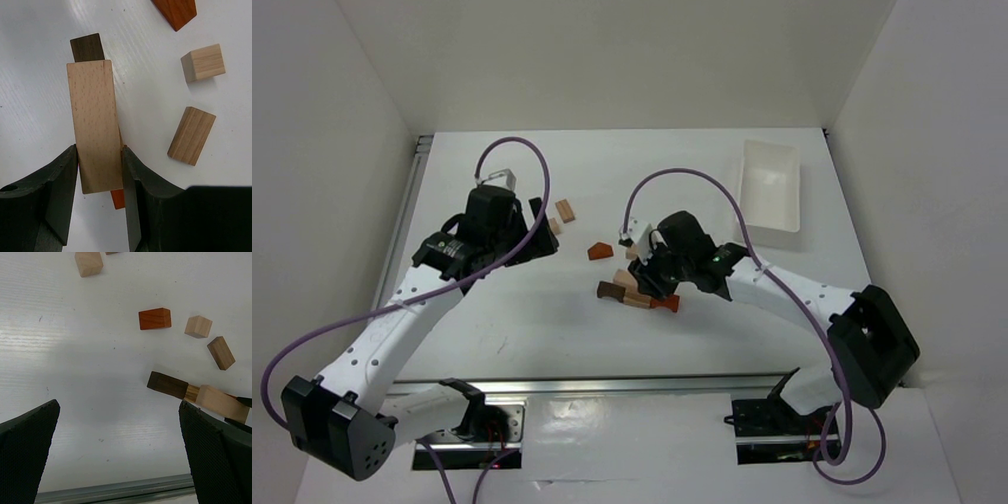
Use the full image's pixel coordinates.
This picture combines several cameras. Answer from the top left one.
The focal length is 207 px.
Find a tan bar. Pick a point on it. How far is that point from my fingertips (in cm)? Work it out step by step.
Where the fingertips would meet: at (100, 150), depth ≈ 14.9 cm
Tan bar: at (93, 123), depth ≈ 13.7 cm
Forward = object depth − fingertip depth = 13.7 − 14.9 = -1.2 cm
Right of the fingertips ≈ -0.4 cm
Down from the fingertips ≈ -2.0 cm
Straight-line distance = √(forward² + right² + down²) = √((-1.2)² + (-0.4)² + (-2.0)²) = 2.4 cm
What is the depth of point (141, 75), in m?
0.230
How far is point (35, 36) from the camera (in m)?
0.229
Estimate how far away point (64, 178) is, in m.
0.102
